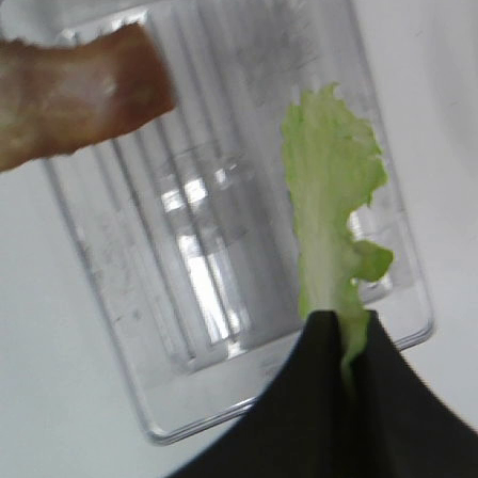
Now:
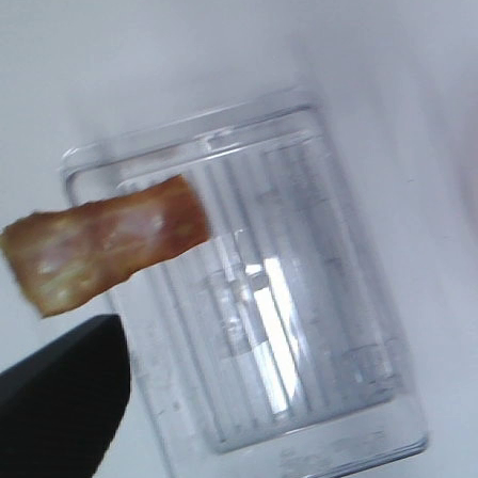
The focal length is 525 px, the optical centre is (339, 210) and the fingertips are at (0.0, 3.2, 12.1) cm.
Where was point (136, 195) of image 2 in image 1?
[80, 49]
